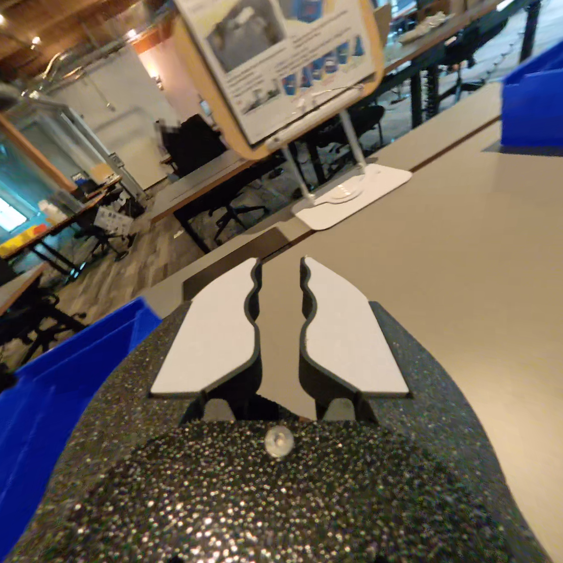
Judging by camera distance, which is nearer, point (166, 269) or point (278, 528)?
point (278, 528)

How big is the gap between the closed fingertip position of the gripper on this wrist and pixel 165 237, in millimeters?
3767

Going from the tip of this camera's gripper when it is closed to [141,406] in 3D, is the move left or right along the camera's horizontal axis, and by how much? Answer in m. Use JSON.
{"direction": "left", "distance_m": 0.035}

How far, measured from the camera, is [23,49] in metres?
4.148

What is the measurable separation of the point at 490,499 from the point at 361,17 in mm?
642

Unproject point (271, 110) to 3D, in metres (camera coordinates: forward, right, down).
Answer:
(0.436, -0.019, -0.317)

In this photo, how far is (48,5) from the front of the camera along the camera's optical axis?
3.830 meters

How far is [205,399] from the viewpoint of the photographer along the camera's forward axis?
0.063m

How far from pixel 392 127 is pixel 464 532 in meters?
3.558

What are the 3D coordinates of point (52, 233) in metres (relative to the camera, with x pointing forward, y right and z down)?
(3.491, -3.383, -0.713)

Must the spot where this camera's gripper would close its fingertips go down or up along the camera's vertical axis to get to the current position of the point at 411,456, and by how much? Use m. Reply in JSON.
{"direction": "down", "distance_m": 0.045}

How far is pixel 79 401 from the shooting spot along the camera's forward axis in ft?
1.266

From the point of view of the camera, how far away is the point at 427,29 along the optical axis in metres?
1.715

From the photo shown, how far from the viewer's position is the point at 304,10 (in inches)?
15.65

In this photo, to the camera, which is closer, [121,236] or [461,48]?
[461,48]

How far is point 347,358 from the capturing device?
0.073 meters

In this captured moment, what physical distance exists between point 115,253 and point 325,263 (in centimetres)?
452.2

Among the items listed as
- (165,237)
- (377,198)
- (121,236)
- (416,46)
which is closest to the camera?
(377,198)

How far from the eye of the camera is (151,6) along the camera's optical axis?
179.94 inches

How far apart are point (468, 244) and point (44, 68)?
25.847 ft

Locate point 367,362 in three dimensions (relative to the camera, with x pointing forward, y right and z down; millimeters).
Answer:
(72, 26, 25)

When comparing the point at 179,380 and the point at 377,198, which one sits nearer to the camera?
the point at 179,380

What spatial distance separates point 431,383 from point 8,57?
25.088 ft

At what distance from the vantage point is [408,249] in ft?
1.119

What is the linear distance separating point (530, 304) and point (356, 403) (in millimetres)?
278

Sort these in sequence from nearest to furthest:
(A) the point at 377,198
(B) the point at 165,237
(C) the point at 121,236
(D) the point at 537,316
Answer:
(D) the point at 537,316 < (A) the point at 377,198 < (B) the point at 165,237 < (C) the point at 121,236

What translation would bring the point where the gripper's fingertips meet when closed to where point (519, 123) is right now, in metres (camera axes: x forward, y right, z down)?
(0.233, 0.380, -0.242)
